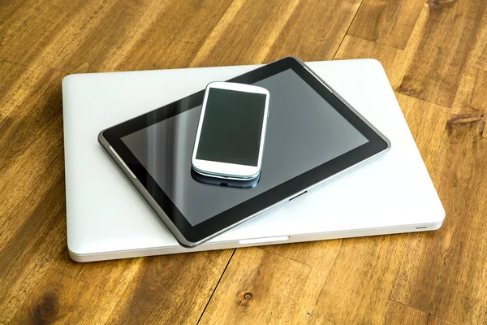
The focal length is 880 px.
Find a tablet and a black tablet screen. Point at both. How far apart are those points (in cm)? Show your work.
Tablet: pixel (286, 159), depth ≈ 89.0 cm
Black tablet screen: pixel (282, 152), depth ≈ 89.7 cm
Gap in the image plane ≈ 0.8 cm
Depth gap = 89.7 - 89.0 = 0.7 cm
Distance = √(gap in the image plane² + depth gap²) = √(0.8² + 0.7²) = 1.1 cm
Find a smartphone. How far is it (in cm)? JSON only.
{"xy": [231, 132], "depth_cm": 89.6}
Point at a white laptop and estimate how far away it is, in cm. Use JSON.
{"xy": [299, 218], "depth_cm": 86.3}
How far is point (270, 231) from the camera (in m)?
0.853
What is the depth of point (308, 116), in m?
0.934
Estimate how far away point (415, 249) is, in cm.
87.9
